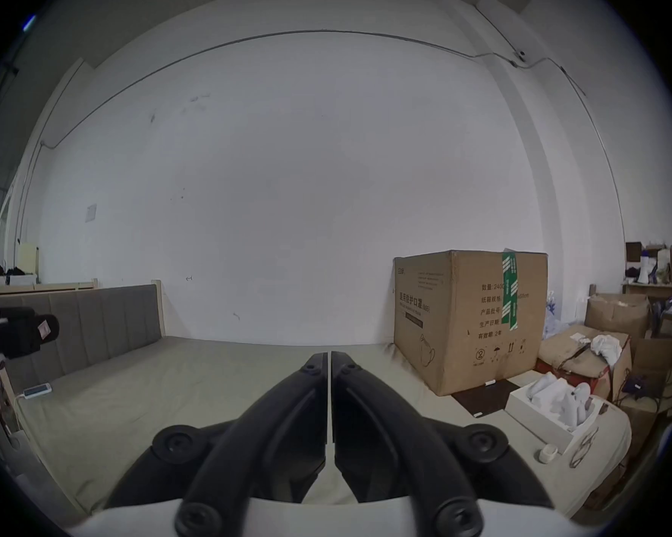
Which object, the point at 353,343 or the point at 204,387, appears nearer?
the point at 204,387

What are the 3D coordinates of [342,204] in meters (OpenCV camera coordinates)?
(0.037, -0.367, 1.197)

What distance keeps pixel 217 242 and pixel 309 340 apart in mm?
799

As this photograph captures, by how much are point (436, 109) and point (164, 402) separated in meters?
2.216

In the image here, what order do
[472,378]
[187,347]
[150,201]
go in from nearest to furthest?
[472,378] < [187,347] < [150,201]

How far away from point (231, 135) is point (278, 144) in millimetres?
358

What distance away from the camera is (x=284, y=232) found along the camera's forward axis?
46.58 inches

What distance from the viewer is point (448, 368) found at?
1.985 feet

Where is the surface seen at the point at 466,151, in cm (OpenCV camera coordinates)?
(94.4, -82.8, 121.4)

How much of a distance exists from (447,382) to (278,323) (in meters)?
0.913

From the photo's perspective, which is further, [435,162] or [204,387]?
[435,162]

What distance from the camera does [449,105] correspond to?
120.9 centimetres

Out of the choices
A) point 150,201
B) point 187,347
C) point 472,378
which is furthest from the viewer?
point 150,201

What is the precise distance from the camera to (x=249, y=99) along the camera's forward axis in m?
1.169

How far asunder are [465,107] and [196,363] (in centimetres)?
249.0

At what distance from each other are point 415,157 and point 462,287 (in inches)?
38.65

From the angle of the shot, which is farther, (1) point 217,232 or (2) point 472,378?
(1) point 217,232

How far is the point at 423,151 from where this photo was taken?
47.56 inches

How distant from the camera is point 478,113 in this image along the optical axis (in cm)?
121.7

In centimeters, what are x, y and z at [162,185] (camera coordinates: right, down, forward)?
(-124.9, -60.4, 113.9)

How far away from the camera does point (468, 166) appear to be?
1.215 m

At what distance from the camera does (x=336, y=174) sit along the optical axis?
1195 mm

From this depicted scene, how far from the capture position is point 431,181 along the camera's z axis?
1209mm
